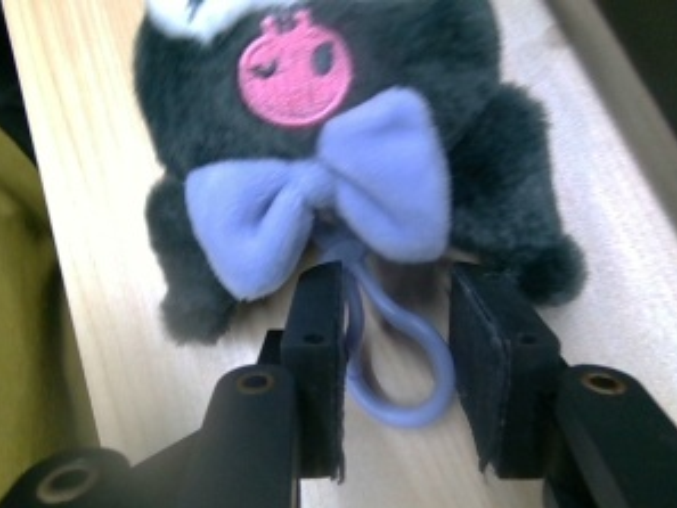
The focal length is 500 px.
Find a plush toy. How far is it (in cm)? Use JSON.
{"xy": [336, 119], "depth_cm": 8.9}
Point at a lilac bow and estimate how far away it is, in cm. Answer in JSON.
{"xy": [374, 178], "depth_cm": 9.0}
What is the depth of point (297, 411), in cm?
6.9
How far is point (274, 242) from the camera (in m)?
0.098
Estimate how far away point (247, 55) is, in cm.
8.6
